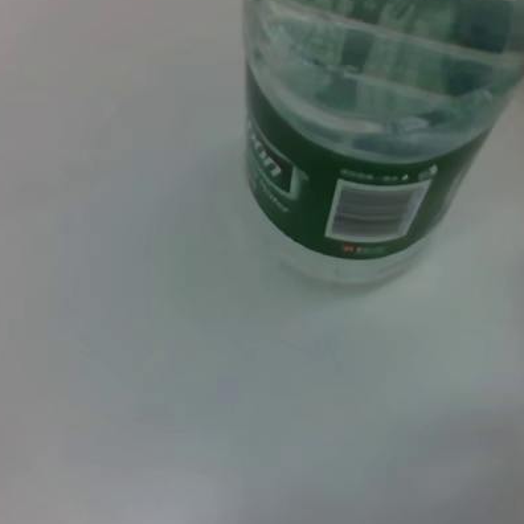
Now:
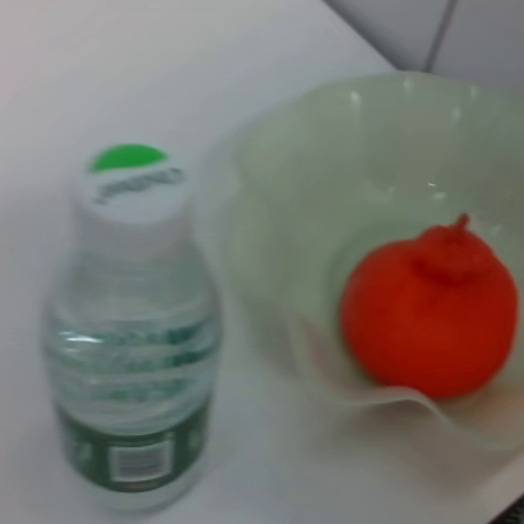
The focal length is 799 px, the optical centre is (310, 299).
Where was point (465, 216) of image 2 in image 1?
out of view
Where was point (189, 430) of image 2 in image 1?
[456, 172]
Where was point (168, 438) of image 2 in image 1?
[428, 177]
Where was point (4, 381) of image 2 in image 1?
[165, 87]
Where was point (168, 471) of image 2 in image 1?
[404, 234]
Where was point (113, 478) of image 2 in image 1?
[326, 231]
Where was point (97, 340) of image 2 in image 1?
out of view
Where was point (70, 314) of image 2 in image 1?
out of view
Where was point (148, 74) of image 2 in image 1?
out of view
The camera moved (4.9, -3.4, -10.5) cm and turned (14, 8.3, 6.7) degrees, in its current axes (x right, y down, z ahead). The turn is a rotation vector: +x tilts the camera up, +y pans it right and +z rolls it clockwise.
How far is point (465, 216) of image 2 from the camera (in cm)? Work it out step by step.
Same point in image 1: out of view, so can't triangulate
Depth by eye ≈ 35.4 cm
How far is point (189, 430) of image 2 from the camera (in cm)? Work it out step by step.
Same point in image 1: (456, 172)
Lens distortion: small
Without the rotation = (456, 172) rotated by (-14, -8.3, -6.7) degrees = (333, 360)
Disparity in x = 333 − 189 = 144 px
Pixels from centre = 333 − 310 = 23 px
Depth = (focal length × move right − pixels from centre × move ahead) ÷ disparity = (799 × 4.9 − 23 × (-10.5)) ÷ 144 = (3915.1 − (-241.5)) ÷ 144 = 4156.6 ÷ 144 = 28.9 cm
